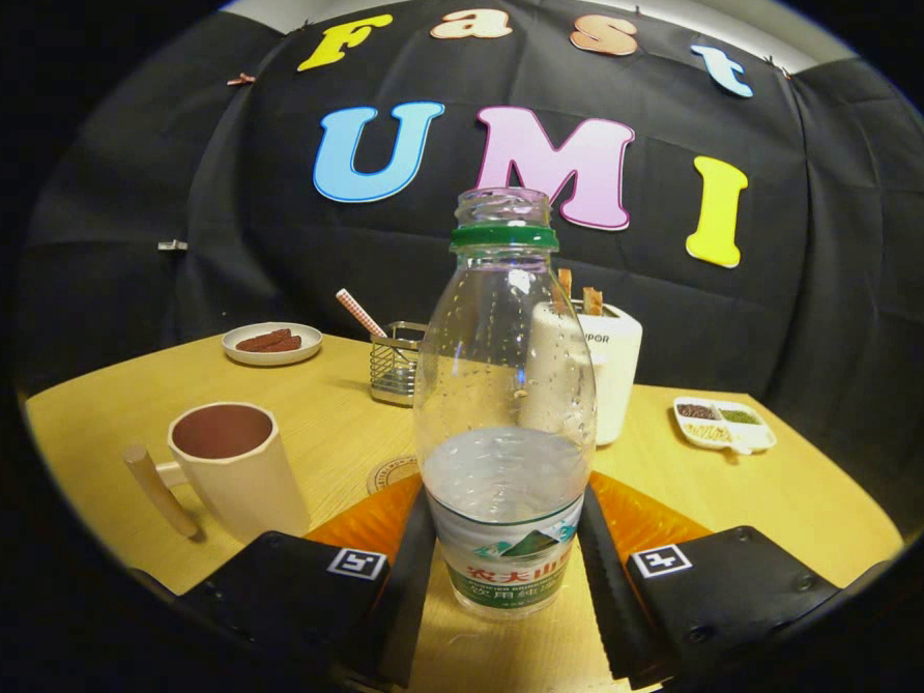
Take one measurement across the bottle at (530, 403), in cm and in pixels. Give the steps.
Actual size: about 5.6 cm
Edges: (413, 403), (595, 403)
Size in pixels = 595 - 413 = 182 px
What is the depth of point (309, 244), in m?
0.680
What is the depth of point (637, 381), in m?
0.693
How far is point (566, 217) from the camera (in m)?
0.622
